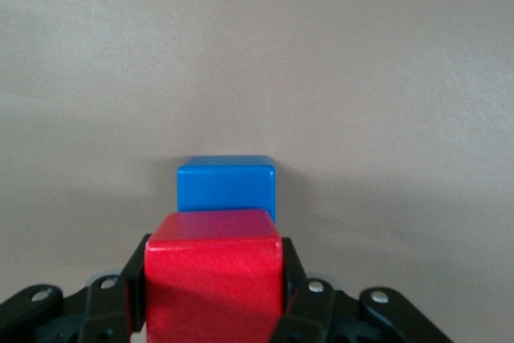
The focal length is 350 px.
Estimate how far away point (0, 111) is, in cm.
21.6
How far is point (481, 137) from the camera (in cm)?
21.5
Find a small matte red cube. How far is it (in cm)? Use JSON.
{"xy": [213, 275], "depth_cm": 12.8}
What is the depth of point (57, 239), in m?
0.22
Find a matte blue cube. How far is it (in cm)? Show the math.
Pixel: (226, 182)
Opposite edges: (176, 188), (276, 188)
Size in pixels = 276 - 176 = 100 px
Actual size ≈ 4.9 cm
Depth = focal length · actual size / size in pixels = 350 · 4.9 / 100 = 17.2 cm
